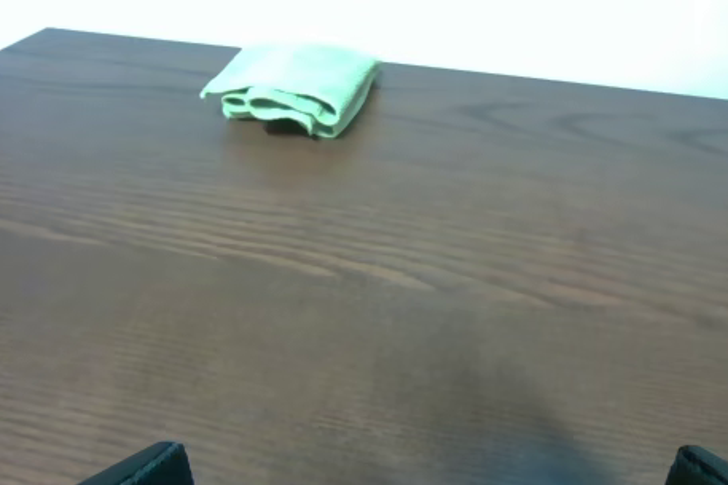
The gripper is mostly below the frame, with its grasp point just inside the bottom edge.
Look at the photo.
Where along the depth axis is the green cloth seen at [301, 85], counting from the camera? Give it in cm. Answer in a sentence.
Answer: From where the picture was taken, the green cloth is about 42.8 centimetres away.
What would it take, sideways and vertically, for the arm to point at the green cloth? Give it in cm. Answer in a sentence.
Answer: To point right at the green cloth, I need to shift 10.2 centimetres left and 3.5 centimetres up.
